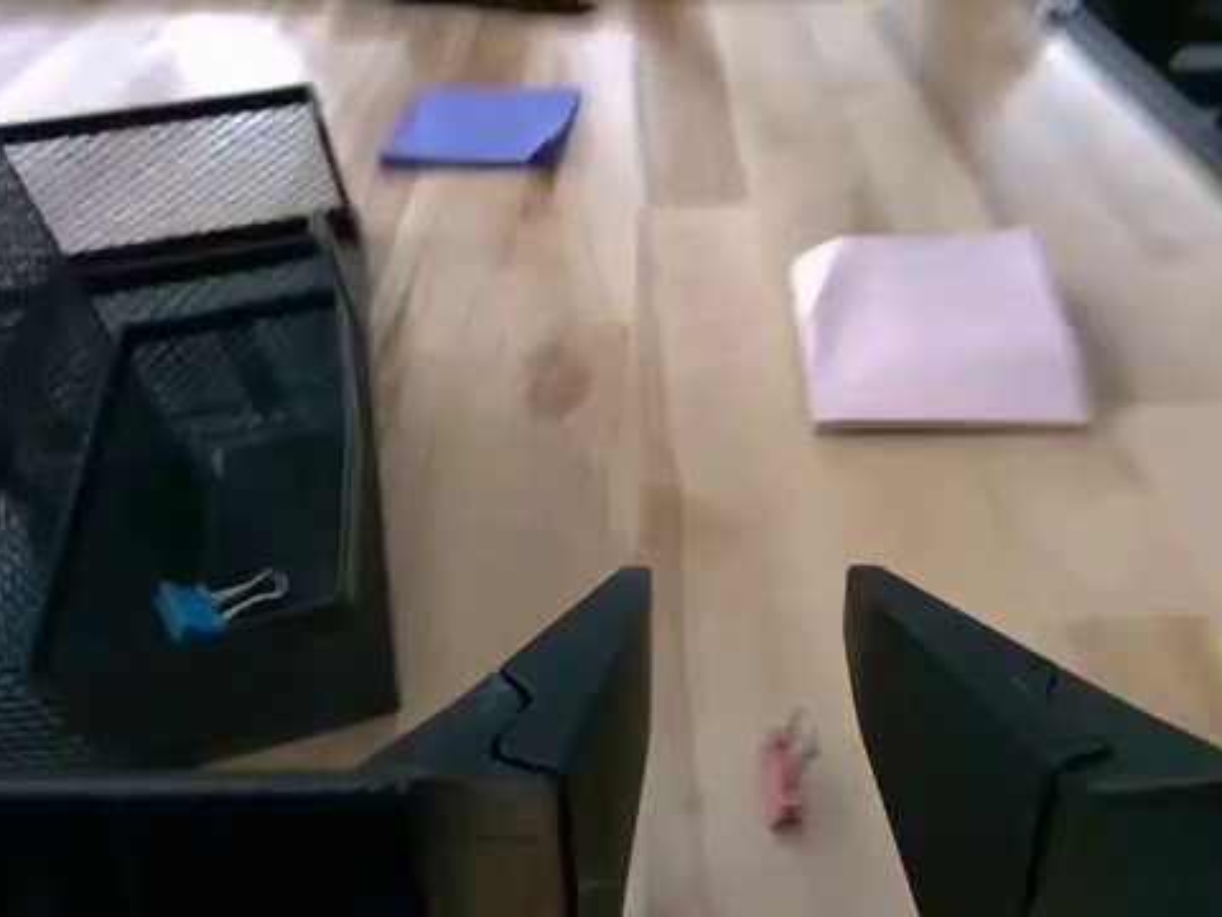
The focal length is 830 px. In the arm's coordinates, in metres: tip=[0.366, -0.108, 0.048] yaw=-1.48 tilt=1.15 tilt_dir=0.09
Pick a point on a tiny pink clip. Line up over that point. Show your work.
Tiny pink clip: at (780, 770)
Going straight down, the gripper lands at: (747, 819)
Error right in the image: about 0.007 m
Error up in the image: about 0.009 m
Image right, in the arm's axes = (cos(yaw), sin(yaw)) = (cos(-1.48), sin(-1.48)) = (0.091, -0.996)
Image up, in the arm's axes = (-sin(yaw), cos(yaw)) = (0.996, 0.091)
Move = error right * image right + error up * image up = 0.007 * (0.091, -0.996) + 0.009 * (0.996, 0.091) = (0.010, -0.006) m
New position = tip + move = (0.366, -0.108) + (0.010, -0.006) = (0.376, -0.114) m
Length of the move = sqrt(0.010^2 + (-0.006)^2) = 0.012 m
Lined up to begin with (within 0.02 m)? 0.012 < 0.02, so yes
